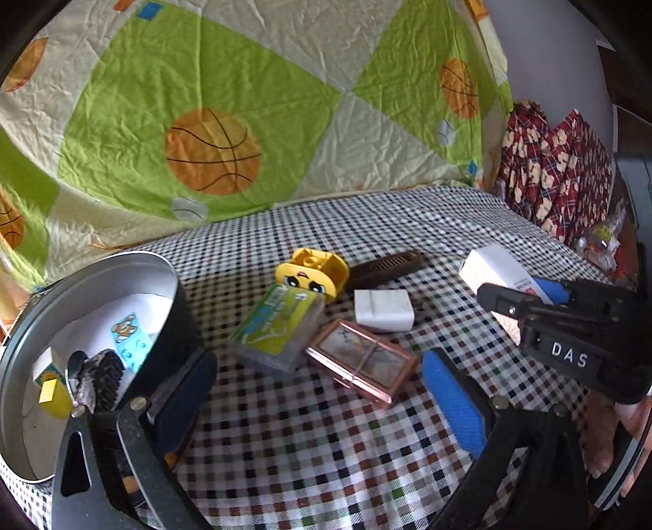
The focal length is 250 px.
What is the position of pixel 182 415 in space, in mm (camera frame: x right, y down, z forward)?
(-49, 49, 71)

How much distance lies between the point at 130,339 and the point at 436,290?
0.290 m

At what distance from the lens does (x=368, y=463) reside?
0.375 feet

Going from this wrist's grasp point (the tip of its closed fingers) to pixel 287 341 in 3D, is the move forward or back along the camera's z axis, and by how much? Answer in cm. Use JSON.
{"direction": "forward", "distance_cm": 3.9}

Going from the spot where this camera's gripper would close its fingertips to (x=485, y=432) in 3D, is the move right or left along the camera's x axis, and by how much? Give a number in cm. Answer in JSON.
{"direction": "right", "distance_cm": 5.1}

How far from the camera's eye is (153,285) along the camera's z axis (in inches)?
9.52

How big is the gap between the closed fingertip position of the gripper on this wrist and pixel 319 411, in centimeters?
5.7

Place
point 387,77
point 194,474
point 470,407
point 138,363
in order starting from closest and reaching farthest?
point 470,407 → point 194,474 → point 138,363 → point 387,77

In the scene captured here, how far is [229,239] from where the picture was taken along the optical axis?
1.200 feet

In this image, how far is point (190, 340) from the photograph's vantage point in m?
0.159

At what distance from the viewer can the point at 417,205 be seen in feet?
1.398

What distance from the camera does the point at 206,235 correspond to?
383 millimetres

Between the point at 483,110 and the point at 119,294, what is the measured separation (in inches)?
33.90

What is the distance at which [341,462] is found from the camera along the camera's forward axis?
11.8 cm

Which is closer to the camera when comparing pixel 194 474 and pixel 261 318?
pixel 194 474

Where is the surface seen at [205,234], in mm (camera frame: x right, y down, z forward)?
(-193, -76, 388)

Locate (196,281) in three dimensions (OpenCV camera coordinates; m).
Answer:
(-0.151, 0.003, 0.283)

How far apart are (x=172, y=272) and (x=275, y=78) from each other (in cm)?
33.6

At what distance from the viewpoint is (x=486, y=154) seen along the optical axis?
511 millimetres

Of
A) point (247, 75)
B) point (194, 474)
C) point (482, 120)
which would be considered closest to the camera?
point (194, 474)

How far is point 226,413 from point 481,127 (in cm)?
72.8

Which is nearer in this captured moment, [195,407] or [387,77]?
[195,407]

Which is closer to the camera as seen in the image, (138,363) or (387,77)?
(138,363)

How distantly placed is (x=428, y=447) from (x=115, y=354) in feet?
0.808

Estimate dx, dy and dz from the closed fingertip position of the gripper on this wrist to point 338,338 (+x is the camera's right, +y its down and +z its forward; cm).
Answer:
(1.5, 0.9, 4.8)

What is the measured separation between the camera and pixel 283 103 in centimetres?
32.9

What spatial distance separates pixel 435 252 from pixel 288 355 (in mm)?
235
